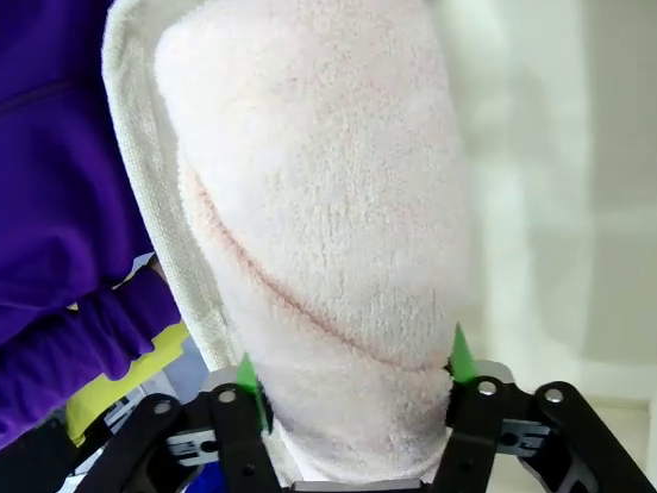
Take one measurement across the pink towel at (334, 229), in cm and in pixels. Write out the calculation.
Real size: about 6.1 cm
Opposite edges: (205, 257), (467, 202)
Apparent size = sqrt((467 - 205)^2 + (257 - 202)^2) = 268 px
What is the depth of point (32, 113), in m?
0.286
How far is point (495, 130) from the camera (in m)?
0.205
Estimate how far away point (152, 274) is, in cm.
43.2
